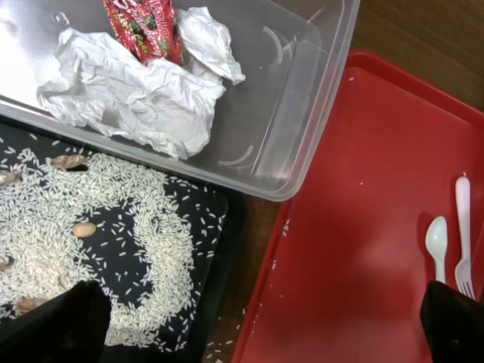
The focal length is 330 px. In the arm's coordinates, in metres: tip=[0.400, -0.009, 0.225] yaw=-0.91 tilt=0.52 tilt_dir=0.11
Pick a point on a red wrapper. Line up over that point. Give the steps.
Red wrapper: pixel (142, 18)
Spot straight below the gripper: (196, 212)
Gap right in the image ~ -0.048 m
Gap up in the image ~ 0.166 m
Image right, in the arm's axes = (cos(yaw), sin(yaw)) = (cos(-0.91), sin(-0.91)) = (0.614, -0.790)
Image up, in the arm's axes = (-sin(yaw), cos(yaw)) = (0.790, 0.614)
Move = gap right * image right + gap up * image up = -0.048 * (0.614, -0.790) + 0.166 * (0.790, 0.614) = (0.102, 0.140) m
New position = tip + move = (0.400, -0.009) + (0.102, 0.140) = (0.502, 0.131) m
Distance to move = sqrt(0.102**2 + 0.140**2) = 0.173 m
Already lined up (within 0.02 m)? 0.173 >= 0.02, so no
